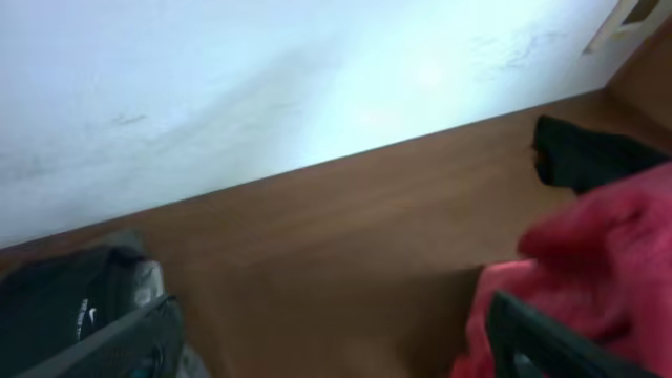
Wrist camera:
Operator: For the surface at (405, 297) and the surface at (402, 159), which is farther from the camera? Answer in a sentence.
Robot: Of the surface at (405, 297) and the surface at (402, 159), the one sitting further away is the surface at (402, 159).
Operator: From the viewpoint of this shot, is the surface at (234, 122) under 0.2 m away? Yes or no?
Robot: No
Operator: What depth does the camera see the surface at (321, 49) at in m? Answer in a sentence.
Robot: Measured from the camera, the surface at (321, 49) is 0.443 m away.
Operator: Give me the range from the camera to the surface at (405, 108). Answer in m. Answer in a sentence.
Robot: The image puts the surface at (405, 108) at a depth of 0.608 m.
